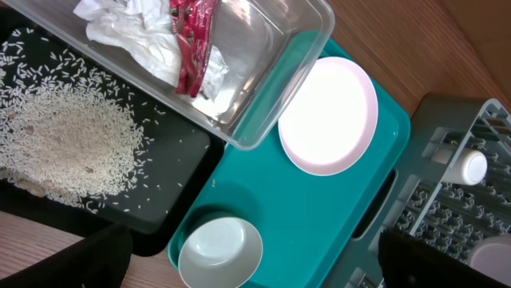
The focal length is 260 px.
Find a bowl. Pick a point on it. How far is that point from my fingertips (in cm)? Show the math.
Where the fingertips would meet: pixel (254, 236), depth ≈ 9.5 cm
Bowl: pixel (329, 118), depth ≈ 42.6 cm
Forward = object depth - fingertip depth = 42.6 - 9.5 = 33.1 cm
Right of the fingertips ≈ 12.0 cm
Down from the fingertips ≈ -7.7 cm
Straight-line distance = √(forward² + right² + down²) = √(33.1² + 12.0² + (-7.7)²) = 36.0 cm
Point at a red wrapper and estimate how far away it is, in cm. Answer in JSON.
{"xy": [192, 12], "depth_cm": 28.4}
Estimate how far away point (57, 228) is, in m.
0.312
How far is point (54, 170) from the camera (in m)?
0.311
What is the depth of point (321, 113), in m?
0.418
